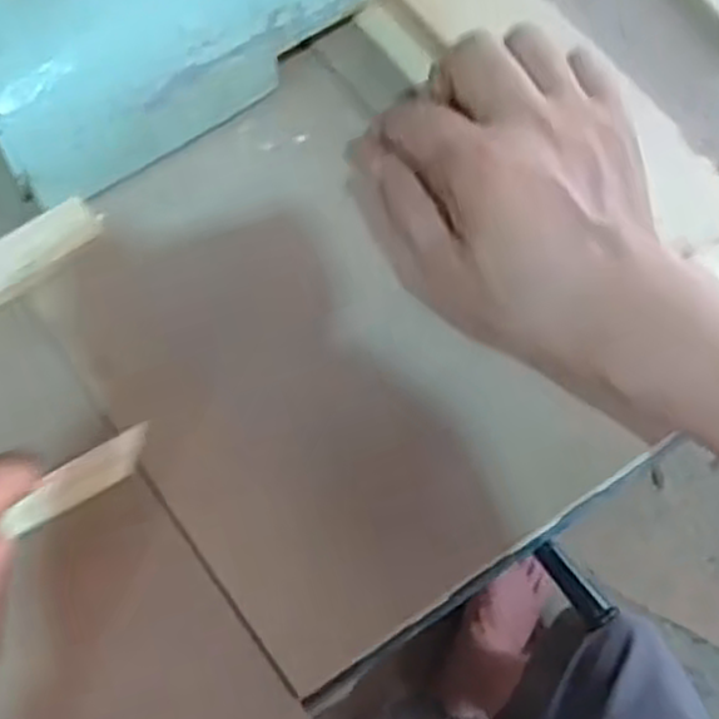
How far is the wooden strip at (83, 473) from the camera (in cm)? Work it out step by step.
Edge pixels: (0, 523), (145, 442)
Physical size ≈ 7.1 cm
Apparent size = √((145 - 0)² + (523 - 442)²) = 166 px
Focal length ≈ 930 px
Distance = focal length · physical size / apparent size = 930 · 7.1 / 166 = 39.8 cm
